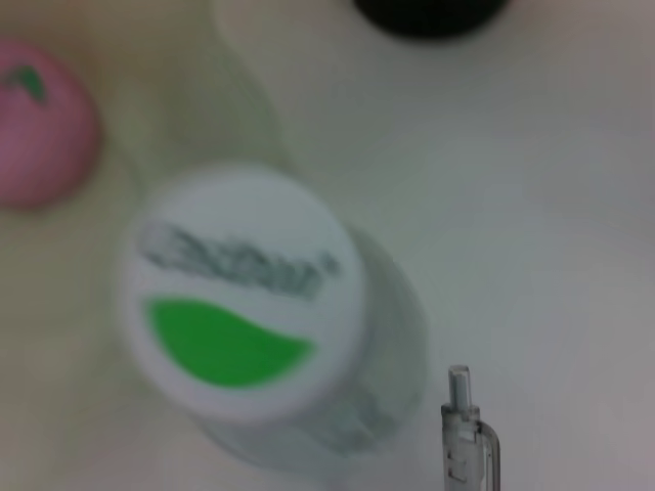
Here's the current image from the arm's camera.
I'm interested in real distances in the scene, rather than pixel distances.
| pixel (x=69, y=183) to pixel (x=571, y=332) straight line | 21.1 cm |
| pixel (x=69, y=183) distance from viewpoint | 26.1 cm |
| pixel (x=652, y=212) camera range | 25.2 cm |
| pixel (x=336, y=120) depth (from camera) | 27.2 cm |
